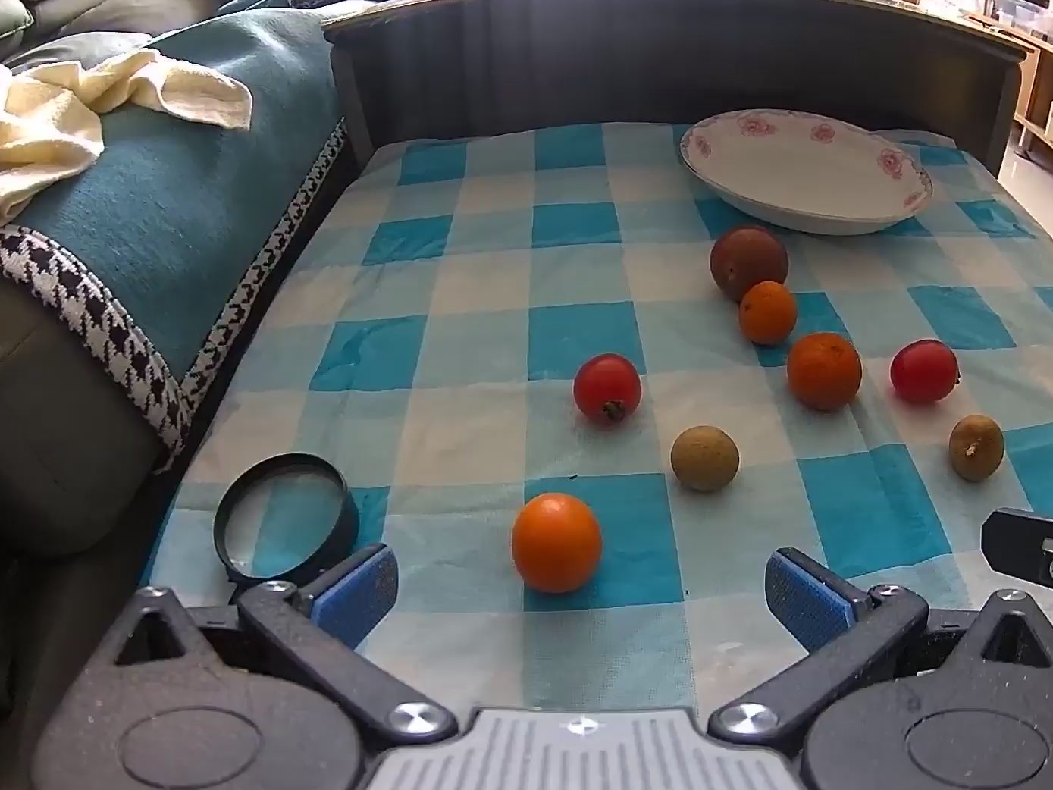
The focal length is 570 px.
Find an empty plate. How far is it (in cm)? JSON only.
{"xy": [804, 170], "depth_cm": 37.5}
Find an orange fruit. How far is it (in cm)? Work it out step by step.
Location: (556, 541)
Endpoints: (556, 493), (556, 594)
Size in pixels = 594 − 493 = 101 px
True size ≈ 3.4 cm
Depth = focal length × true size / size in pixels = 570 × 3.4 / 101 = 19.2 cm
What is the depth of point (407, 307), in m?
0.303
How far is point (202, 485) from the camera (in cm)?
21.9
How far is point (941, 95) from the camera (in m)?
0.383
